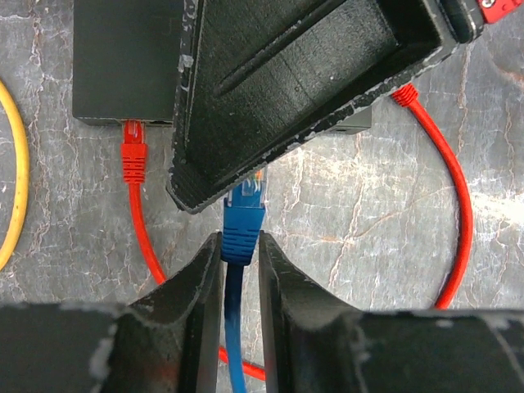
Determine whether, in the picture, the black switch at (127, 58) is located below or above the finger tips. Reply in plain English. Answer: In the picture, the black switch at (127, 58) is above the finger tips.
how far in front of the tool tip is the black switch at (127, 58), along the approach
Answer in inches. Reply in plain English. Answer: Looking down the gripper's axis, the fingertips are behind the black switch at (127, 58) by 3.6 inches.
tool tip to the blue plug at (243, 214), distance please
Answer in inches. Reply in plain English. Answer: The distance from the fingertips to the blue plug at (243, 214) is 1.3 inches.
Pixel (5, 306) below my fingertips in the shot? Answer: Yes.
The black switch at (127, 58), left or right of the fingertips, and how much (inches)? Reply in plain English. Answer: To be in line with the black switch at (127, 58), the fingertips should slide 2.3 inches left.
